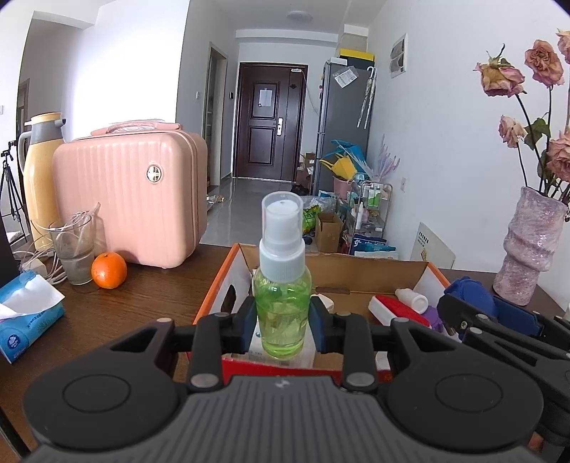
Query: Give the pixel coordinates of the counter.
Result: (150, 298)
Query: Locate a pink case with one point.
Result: (130, 199)
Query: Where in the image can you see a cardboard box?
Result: (366, 265)
